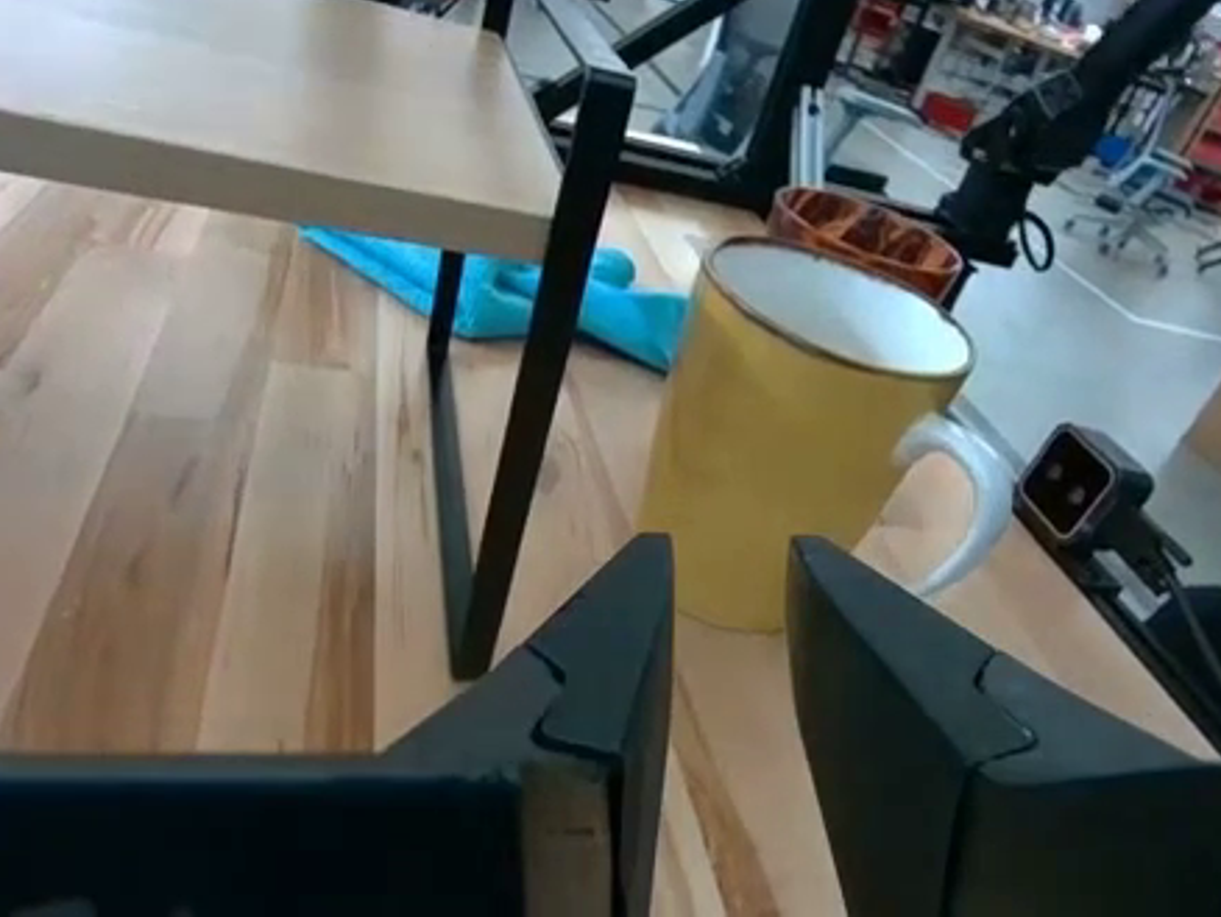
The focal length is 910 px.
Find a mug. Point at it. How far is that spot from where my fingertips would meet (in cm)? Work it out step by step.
Where the fingertips would meet: pixel (744, 580), depth ≈ 11.0 cm
Mug: pixel (795, 444), depth ≈ 27.9 cm
Forward = object depth - fingertip depth = 27.9 - 11.0 = 16.9 cm
Right of the fingertips ≈ 3.1 cm
Down from the fingertips ≈ -1.2 cm
Straight-line distance = √(forward² + right² + down²) = √(16.9² + 3.1² + (-1.2)²) = 17.2 cm
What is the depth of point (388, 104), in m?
0.238
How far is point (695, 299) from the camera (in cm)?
29.5
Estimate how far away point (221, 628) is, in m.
0.261
